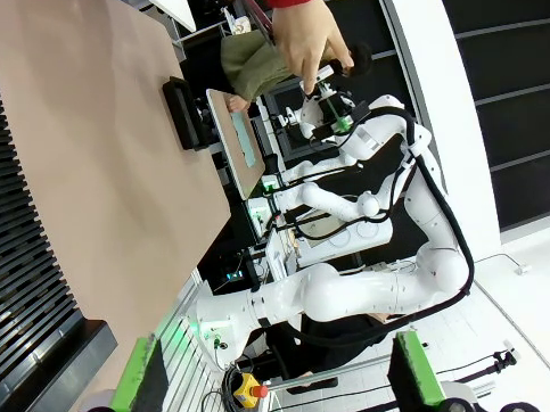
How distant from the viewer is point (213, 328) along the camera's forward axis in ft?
3.335

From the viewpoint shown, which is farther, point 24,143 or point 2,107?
point 24,143

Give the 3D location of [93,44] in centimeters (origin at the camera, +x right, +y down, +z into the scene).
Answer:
(-29.8, -26.9, 60.4)

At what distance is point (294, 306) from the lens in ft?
3.434

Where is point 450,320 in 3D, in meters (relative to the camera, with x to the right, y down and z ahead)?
(1.806, 1.162, 3.875)

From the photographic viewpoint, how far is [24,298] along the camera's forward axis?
0.959 feet

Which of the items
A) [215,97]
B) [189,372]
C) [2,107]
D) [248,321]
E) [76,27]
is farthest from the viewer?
[215,97]

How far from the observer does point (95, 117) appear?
55.8 centimetres

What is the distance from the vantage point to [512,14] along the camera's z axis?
4.199m

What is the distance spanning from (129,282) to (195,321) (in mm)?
503

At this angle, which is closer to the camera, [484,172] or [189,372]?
[189,372]

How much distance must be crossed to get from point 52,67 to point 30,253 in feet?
0.923

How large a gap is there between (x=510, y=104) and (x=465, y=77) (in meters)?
0.774

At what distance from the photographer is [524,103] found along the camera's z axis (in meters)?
4.499

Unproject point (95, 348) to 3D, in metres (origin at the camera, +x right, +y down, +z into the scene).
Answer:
(-0.163, 0.127, 0.334)

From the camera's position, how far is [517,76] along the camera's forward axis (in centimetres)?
441.5

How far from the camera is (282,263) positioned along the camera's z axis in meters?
2.498

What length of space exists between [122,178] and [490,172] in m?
5.129

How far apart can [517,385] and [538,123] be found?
3.497m

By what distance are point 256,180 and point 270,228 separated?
371mm

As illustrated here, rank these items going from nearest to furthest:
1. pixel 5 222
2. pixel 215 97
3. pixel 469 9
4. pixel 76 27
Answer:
pixel 5 222, pixel 76 27, pixel 215 97, pixel 469 9

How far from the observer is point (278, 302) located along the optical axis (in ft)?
3.426
